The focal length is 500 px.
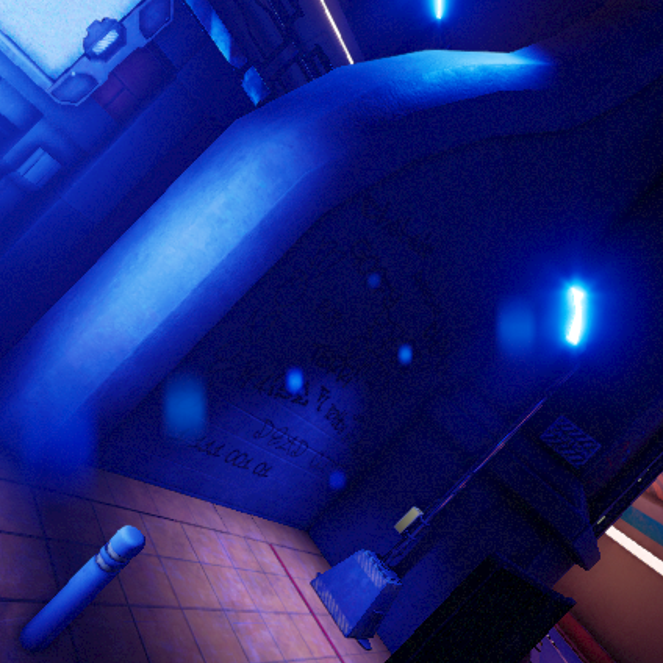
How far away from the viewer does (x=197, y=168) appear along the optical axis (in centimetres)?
584

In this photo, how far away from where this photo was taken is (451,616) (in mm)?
3883

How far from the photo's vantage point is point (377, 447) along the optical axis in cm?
990

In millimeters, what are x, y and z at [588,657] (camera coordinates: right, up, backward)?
(17128, -21685, -30860)

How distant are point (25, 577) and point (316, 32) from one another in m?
12.2

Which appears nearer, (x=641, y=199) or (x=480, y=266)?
(x=480, y=266)

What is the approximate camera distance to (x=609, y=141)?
28.9ft

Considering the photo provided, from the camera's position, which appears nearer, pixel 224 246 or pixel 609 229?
pixel 224 246

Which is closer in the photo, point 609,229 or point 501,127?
point 501,127

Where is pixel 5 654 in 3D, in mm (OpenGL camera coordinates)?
(-2246, -2245, -3442)

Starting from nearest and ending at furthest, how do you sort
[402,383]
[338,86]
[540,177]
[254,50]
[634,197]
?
[338,86] → [540,177] → [402,383] → [634,197] → [254,50]

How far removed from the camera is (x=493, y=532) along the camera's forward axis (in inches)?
330

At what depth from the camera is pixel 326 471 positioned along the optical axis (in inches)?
365

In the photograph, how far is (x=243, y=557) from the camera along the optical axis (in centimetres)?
714

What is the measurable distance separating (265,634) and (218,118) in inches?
253

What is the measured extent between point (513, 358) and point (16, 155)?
884 centimetres

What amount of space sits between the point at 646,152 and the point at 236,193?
861 centimetres

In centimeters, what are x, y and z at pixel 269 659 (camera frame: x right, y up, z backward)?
(-70, -380, -558)

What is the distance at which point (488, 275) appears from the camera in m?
8.89

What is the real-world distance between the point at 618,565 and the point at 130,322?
137ft

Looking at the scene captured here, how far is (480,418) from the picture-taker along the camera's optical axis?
31.4 feet

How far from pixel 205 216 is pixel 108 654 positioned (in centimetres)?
409

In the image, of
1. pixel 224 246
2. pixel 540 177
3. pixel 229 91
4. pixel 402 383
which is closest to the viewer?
pixel 224 246
